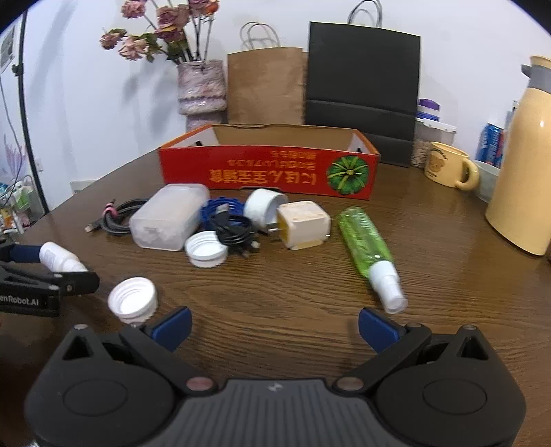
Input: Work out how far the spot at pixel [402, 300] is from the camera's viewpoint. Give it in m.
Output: Close to 0.167 meters.
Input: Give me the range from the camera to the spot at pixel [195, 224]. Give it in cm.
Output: Around 25.6 centimeters.
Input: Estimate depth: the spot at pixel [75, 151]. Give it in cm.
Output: It's about 85.6 centimeters away.
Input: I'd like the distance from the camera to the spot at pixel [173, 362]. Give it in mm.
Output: 63 millimeters from the camera.
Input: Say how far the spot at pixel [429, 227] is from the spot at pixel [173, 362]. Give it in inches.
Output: It comes to 13.1 inches.
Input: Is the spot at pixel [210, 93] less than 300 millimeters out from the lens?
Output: No.
